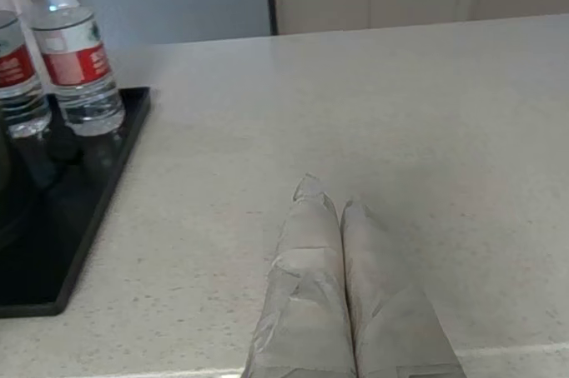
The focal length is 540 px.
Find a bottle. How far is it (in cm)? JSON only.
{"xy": [61, 19], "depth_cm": 51.4}
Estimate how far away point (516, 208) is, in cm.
45.2
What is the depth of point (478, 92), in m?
0.608
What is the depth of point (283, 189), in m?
0.492
